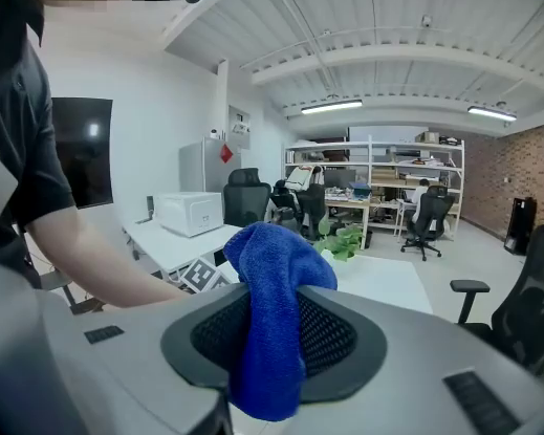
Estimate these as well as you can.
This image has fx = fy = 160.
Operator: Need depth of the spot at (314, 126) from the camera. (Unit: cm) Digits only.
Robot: 347.9
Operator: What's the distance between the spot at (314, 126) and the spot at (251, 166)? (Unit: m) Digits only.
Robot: 2.260
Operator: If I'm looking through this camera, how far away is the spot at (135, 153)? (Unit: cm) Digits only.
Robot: 121.2
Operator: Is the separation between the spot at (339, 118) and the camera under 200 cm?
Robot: no
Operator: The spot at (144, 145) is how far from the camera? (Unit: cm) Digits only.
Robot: 126.3
